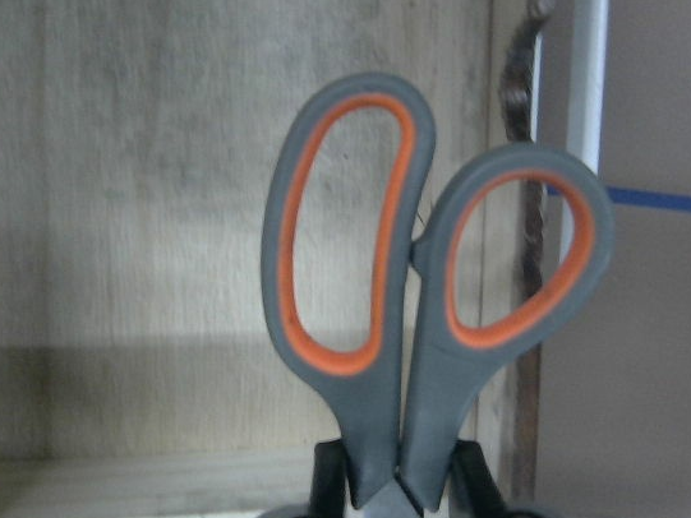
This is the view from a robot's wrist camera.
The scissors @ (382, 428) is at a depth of 0.145 m.
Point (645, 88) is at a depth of 0.366 m.
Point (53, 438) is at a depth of 0.252 m.
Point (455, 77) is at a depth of 0.250 m.
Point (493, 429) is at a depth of 0.224 m.
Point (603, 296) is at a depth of 0.382 m.
